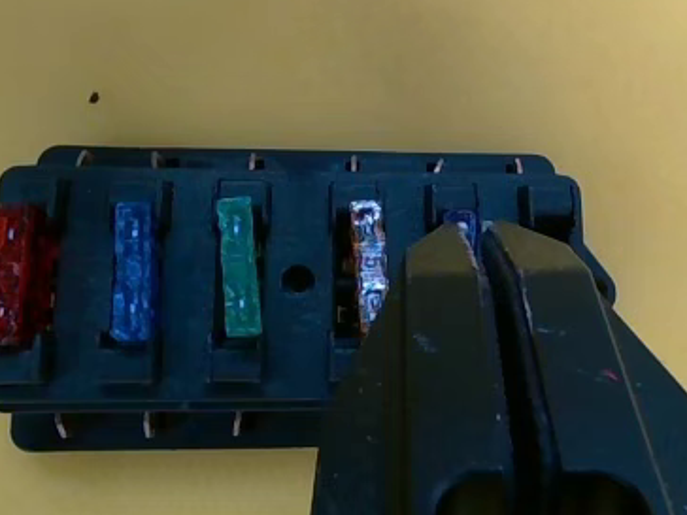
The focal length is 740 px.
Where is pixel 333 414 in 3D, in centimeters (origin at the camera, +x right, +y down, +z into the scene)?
(-0.1, 1.4, 6.8)

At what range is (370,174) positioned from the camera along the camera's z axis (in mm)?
122

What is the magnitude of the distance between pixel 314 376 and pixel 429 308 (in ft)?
0.153

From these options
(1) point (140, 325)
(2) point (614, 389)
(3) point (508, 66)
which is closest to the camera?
(2) point (614, 389)

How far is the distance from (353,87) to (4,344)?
0.249 feet

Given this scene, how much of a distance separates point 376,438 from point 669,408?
1.01 inches

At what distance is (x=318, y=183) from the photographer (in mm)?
121

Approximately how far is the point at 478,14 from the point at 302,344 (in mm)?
78

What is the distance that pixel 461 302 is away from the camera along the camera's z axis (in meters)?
0.073

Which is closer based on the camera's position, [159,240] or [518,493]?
[518,493]

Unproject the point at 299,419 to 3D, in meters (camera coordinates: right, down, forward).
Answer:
(-0.007, 0.027, 0.127)

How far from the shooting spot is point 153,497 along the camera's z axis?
132 mm

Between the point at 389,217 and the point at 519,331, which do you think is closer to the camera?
the point at 519,331

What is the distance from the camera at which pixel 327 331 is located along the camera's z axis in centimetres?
11.6

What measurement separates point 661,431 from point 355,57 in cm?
10.3

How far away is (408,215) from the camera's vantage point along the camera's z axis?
0.121 metres

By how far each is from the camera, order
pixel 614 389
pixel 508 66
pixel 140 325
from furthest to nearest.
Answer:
1. pixel 508 66
2. pixel 140 325
3. pixel 614 389

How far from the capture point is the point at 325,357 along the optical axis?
11.6 centimetres

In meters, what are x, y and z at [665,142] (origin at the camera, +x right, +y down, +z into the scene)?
(0.065, -0.023, 0.143)

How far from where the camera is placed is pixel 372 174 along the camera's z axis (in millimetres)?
122

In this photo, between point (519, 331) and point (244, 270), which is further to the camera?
point (244, 270)

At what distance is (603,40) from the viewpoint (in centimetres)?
14.6
